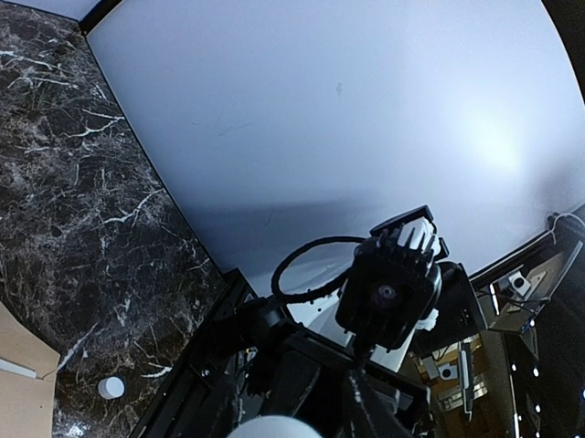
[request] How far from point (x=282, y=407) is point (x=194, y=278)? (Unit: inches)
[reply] 17.9 in
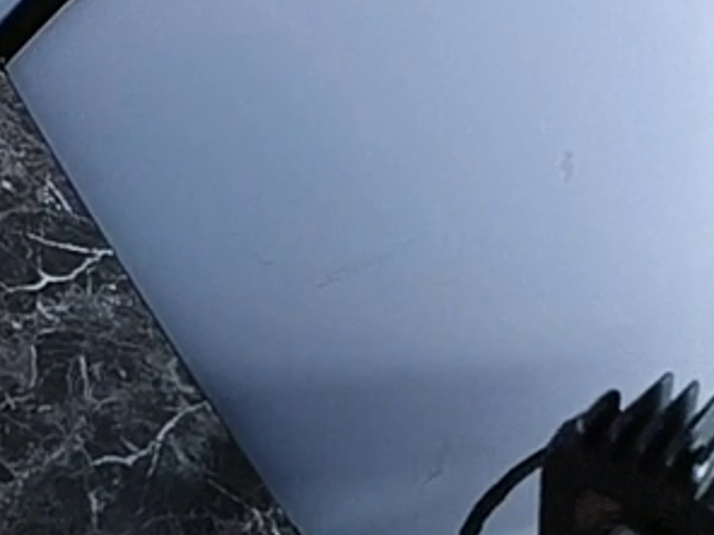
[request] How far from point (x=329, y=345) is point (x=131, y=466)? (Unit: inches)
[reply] 10.4 in
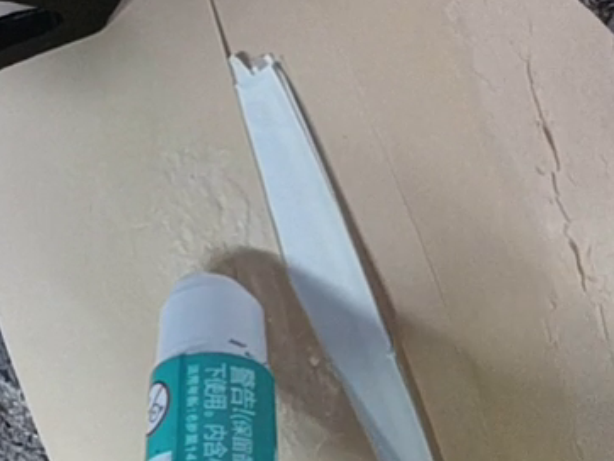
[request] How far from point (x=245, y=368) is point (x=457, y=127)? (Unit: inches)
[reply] 2.3 in
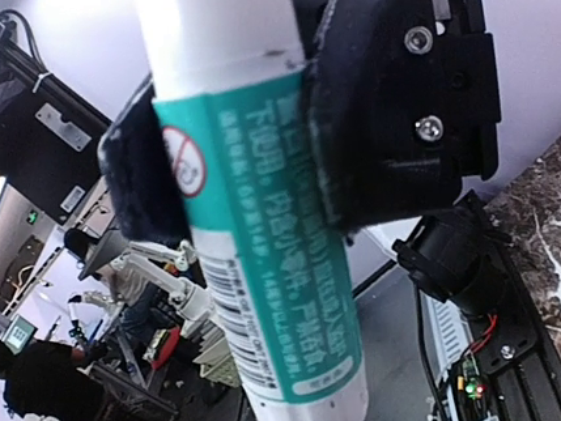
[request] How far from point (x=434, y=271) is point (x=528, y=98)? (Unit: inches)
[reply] 12.6 in
